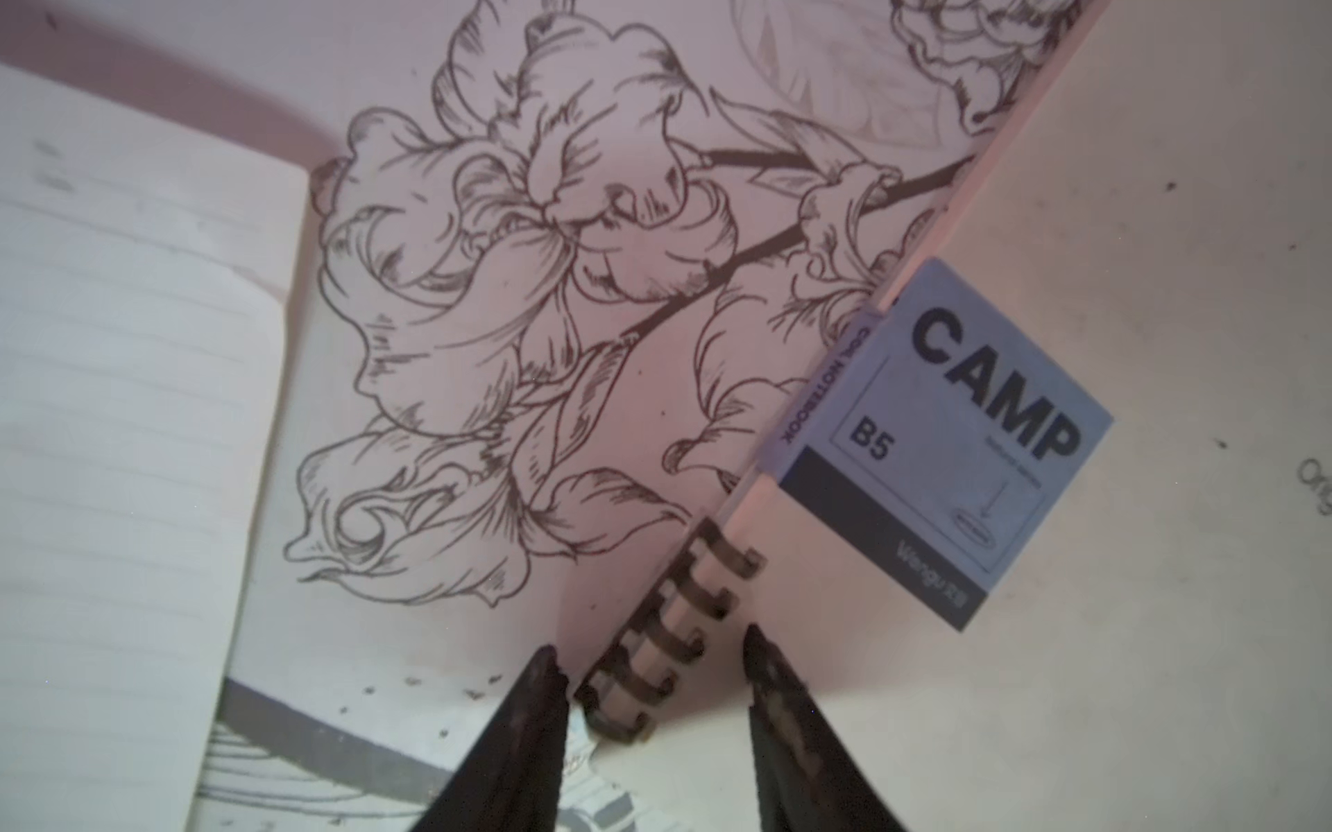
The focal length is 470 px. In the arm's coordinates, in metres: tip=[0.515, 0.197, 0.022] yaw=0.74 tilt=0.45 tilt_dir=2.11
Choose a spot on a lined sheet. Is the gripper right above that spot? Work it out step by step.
Lined sheet: at (130, 432)
Where the gripper would land: (655, 664)
Offset right in the picture ≈ -0.100 m
Offset up in the picture ≈ 0.046 m
Picture right, in the arm's axes = (cos(yaw), sin(yaw)) = (cos(0.74), sin(0.74)) = (0.738, 0.674)
Picture up, in the arm's axes = (-sin(yaw), cos(yaw)) = (-0.674, 0.738)
Move = offset right · picture right + offset up · picture up = -0.100 · (0.738, 0.674) + 0.046 · (-0.674, 0.738) = (-0.105, -0.033) m
New position = tip + move = (0.515, 0.197) + (-0.105, -0.033) = (0.410, 0.164) m
Distance to move = √((-0.105)² + (-0.033)²) = 0.110 m
Lined up (within 0.02 m)? 0.110 ≥ 0.02, so no
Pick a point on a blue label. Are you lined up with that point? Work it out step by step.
Blue label: at (959, 432)
Where the gripper would land: (655, 664)
Offset right in the picture ≈ 0.066 m
Offset up in the picture ≈ 0.045 m
Picture right, in the arm's axes = (cos(yaw), sin(yaw)) = (cos(0.74), sin(0.74)) = (0.738, 0.674)
Picture up, in the arm's axes = (-sin(yaw), cos(yaw)) = (-0.674, 0.738)
Move = offset right · picture right + offset up · picture up = 0.066 · (0.738, 0.674) + 0.045 · (-0.674, 0.738) = (0.018, 0.078) m
New position = tip + move = (0.515, 0.197) + (0.018, 0.078) = (0.533, 0.275) m
Distance to move = √(0.018² + 0.078²) = 0.080 m
Lined up (within 0.02 m)? 0.080 ≥ 0.02, so no
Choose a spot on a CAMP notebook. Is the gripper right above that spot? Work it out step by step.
CAMP notebook: at (1153, 252)
Where the gripper would land: (655, 664)
Offset right in the picture ≈ 0.109 m
Offset up in the picture ≈ 0.083 m
Picture right, in the arm's axes = (cos(yaw), sin(yaw)) = (cos(0.74), sin(0.74)) = (0.738, 0.674)
Picture up, in the arm's axes = (-sin(yaw), cos(yaw)) = (-0.674, 0.738)
Move = offset right · picture right + offset up · picture up = 0.109 · (0.738, 0.674) + 0.083 · (-0.674, 0.738) = (0.024, 0.135) m
New position = tip + move = (0.515, 0.197) + (0.024, 0.135) = (0.539, 0.332) m
Distance to move = √(0.024² + 0.135²) = 0.137 m
Lined up (within 0.02 m)? 0.137 ≥ 0.02, so no
